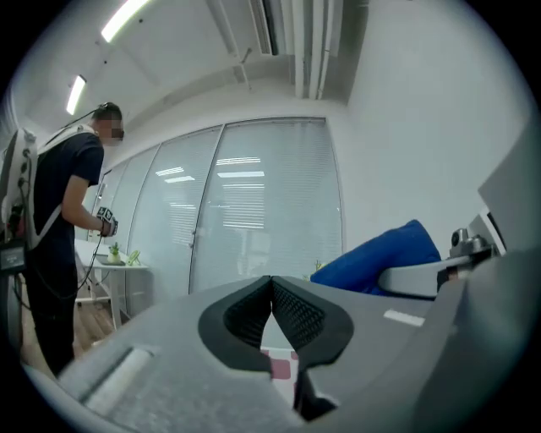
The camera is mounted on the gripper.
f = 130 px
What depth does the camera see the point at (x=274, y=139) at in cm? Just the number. 107.4
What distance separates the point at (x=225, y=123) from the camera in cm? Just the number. 120.8
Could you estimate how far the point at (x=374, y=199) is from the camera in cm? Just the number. 73.8
